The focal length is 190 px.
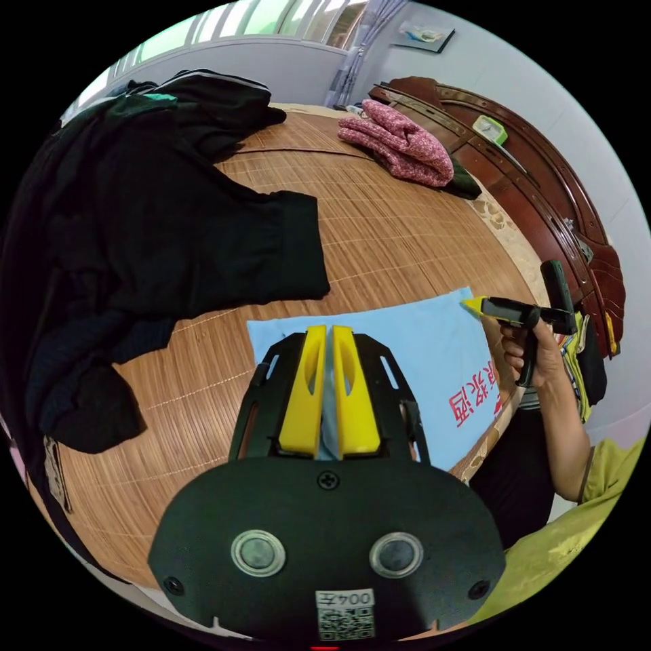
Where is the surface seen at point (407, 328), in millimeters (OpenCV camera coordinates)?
(114, -4, 257)

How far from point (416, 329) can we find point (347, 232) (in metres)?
0.210

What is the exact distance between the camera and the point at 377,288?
295 millimetres

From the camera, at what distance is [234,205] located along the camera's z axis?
0.252m

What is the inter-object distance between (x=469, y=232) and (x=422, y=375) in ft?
2.130

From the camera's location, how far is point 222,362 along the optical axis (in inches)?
7.95

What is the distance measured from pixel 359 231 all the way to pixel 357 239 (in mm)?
26

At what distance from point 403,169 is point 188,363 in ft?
2.478

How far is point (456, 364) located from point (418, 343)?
85 millimetres

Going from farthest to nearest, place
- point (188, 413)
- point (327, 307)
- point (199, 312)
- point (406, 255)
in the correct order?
point (406, 255) > point (327, 307) > point (199, 312) > point (188, 413)

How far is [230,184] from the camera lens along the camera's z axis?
0.741ft

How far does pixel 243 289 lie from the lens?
0.216 m

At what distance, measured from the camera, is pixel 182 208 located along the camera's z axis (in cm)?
19.1

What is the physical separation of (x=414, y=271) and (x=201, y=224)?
14.87 inches

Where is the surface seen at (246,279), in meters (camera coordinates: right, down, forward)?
(-0.100, -0.065, 0.221)

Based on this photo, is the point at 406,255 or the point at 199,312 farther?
the point at 406,255

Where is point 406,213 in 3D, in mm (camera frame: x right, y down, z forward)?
(206, -307, 418)

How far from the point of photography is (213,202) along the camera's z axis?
0.226 metres

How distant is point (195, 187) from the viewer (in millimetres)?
195

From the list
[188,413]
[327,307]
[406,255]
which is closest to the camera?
[188,413]

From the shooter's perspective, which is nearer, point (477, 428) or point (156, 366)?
point (156, 366)

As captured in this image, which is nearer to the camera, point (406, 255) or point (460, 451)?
point (460, 451)

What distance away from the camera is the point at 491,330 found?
1.156ft
